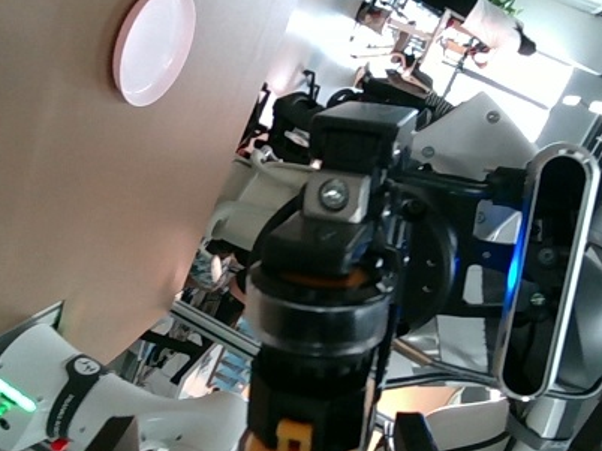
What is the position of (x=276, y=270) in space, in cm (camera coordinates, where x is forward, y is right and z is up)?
(20.3, -0.9, -1.6)

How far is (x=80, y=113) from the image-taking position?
77.1 centimetres

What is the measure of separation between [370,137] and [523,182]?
0.088 metres

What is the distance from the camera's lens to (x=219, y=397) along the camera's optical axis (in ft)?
2.951

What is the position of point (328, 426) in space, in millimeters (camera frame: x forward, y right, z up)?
(203, 10, -70)

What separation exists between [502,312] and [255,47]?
107.9cm

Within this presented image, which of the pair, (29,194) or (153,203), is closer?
(29,194)

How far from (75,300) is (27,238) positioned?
0.255m

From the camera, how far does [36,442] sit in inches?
34.58

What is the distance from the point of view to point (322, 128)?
0.217 meters

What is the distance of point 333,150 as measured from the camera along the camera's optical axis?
0.712 feet

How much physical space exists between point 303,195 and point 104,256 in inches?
35.18

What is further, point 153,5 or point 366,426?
point 153,5

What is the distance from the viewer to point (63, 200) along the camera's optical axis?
83.6cm

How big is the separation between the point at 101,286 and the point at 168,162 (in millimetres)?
266

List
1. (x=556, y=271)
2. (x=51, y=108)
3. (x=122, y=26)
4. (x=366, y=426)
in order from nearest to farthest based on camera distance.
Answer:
(x=366, y=426)
(x=556, y=271)
(x=51, y=108)
(x=122, y=26)

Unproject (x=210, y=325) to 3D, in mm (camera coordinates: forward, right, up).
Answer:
(1559, -242, -268)

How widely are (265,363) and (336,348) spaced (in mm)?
31

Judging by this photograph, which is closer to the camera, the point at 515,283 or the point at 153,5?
the point at 515,283

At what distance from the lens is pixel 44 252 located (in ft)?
2.790

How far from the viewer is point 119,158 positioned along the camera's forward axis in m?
0.928

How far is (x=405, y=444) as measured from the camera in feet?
0.447

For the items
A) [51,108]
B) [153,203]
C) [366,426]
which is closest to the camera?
[366,426]
